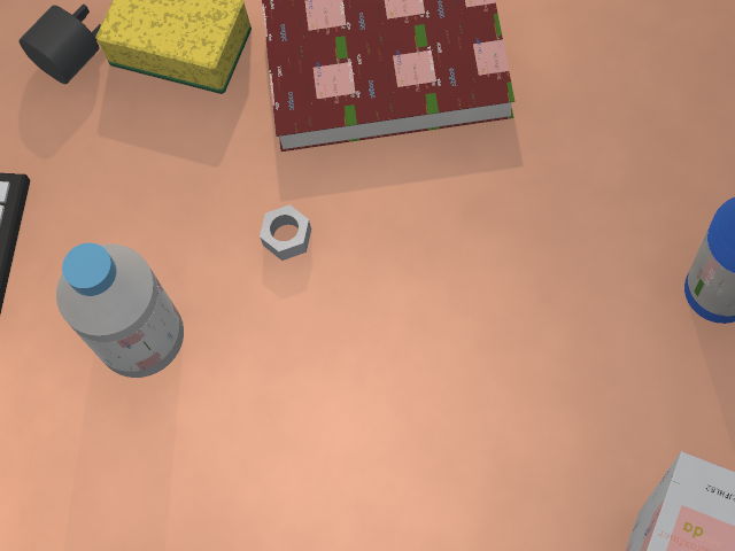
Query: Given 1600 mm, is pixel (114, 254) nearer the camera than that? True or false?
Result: true
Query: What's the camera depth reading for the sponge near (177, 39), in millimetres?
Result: 890 mm
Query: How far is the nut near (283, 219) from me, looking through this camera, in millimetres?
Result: 861 mm
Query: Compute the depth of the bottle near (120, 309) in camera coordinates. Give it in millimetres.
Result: 745 mm
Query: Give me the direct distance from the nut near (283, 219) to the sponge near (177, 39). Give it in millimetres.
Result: 160 mm
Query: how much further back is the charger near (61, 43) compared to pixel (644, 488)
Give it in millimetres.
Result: 117 mm
